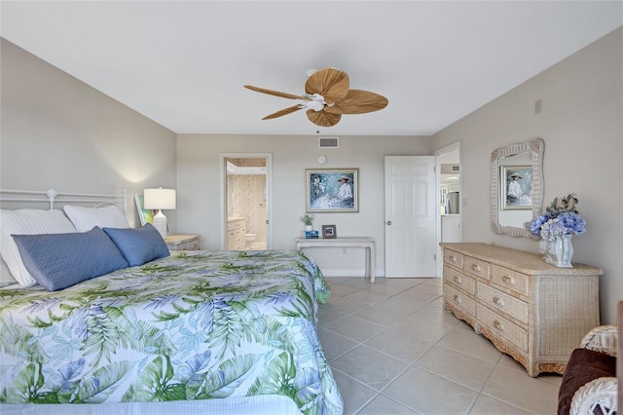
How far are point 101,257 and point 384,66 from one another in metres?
2.66

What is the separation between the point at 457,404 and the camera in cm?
156

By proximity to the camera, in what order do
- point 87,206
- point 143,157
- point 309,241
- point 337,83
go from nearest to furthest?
point 337,83 → point 87,206 → point 143,157 → point 309,241

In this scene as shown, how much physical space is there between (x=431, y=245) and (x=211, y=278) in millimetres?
3743

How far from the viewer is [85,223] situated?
2.09 m

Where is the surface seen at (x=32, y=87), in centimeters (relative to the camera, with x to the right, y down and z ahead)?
(-222, -95, 203)

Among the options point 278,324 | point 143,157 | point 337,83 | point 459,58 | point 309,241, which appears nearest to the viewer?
point 278,324

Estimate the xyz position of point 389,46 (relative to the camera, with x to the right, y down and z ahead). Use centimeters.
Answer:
(58, -120, 190)

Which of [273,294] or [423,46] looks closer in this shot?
[273,294]

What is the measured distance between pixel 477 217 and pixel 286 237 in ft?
9.22

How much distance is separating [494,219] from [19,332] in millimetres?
3853

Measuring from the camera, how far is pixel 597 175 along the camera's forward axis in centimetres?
182

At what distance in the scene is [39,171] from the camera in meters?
2.08

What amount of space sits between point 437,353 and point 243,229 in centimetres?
613

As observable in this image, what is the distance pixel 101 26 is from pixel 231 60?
0.84m

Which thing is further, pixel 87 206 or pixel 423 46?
pixel 87 206

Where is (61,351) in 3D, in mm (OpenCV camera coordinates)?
(-1237, 712, 1264)

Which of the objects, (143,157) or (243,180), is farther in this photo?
(243,180)

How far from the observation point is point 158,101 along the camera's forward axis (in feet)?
9.68

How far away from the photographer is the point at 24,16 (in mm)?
1606

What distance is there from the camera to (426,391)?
1.69 m

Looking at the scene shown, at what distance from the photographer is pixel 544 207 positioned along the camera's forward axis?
225cm

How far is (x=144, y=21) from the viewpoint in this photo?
165 cm
